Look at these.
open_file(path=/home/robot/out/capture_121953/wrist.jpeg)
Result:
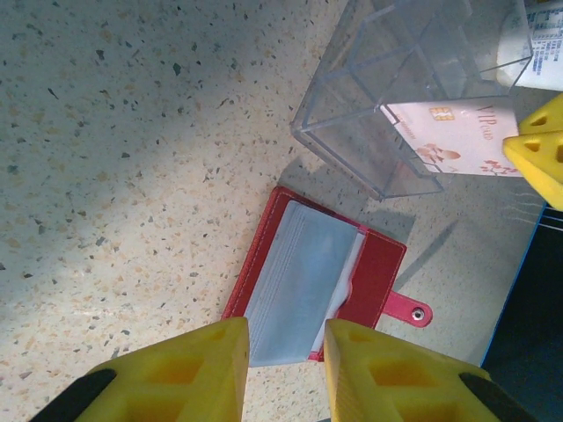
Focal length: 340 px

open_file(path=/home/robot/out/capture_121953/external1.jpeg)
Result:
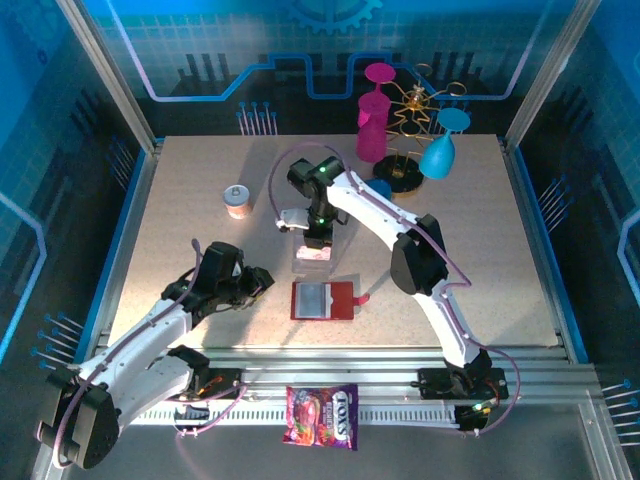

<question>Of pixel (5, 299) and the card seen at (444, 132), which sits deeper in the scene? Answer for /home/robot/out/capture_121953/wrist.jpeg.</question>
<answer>The card seen at (444, 132) is more distant.</answer>
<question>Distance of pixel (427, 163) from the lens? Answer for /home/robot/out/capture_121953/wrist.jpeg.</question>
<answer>Somewhere near 20.6 cm.</answer>
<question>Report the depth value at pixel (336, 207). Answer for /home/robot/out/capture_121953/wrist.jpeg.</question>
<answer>About 22.6 cm from the camera.</answer>
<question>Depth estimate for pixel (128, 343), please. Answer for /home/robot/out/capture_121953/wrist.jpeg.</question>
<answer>It's roughly 15.3 cm from the lens.</answer>
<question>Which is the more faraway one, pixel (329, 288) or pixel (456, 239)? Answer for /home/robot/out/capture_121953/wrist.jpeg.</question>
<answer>Pixel (456, 239) is further away.</answer>
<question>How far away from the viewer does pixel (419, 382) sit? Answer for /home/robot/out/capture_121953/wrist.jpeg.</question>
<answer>It's 6.5 cm away.</answer>
